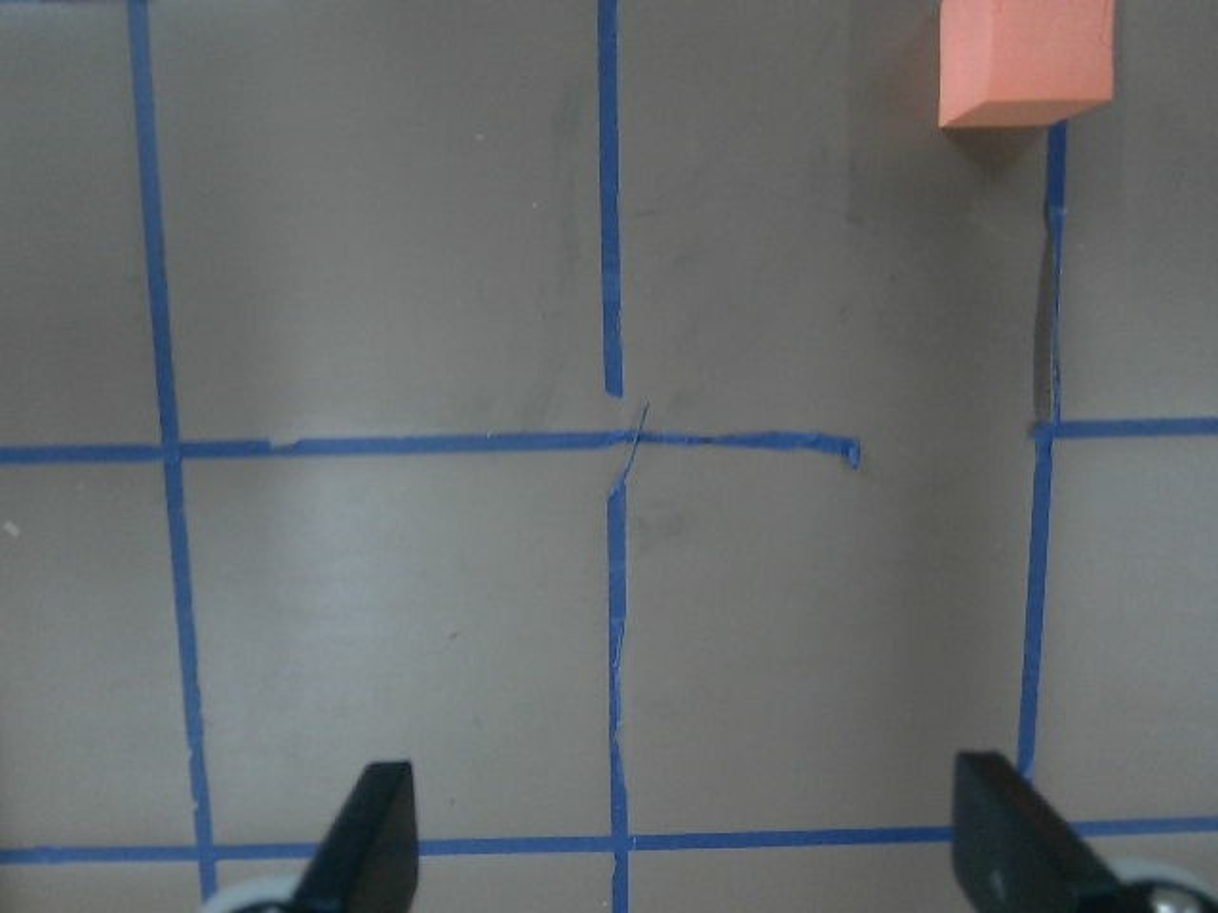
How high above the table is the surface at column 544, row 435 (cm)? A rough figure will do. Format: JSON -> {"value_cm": 0}
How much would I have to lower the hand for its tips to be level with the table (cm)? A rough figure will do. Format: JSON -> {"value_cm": 33}
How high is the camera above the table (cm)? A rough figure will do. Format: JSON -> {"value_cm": 48}
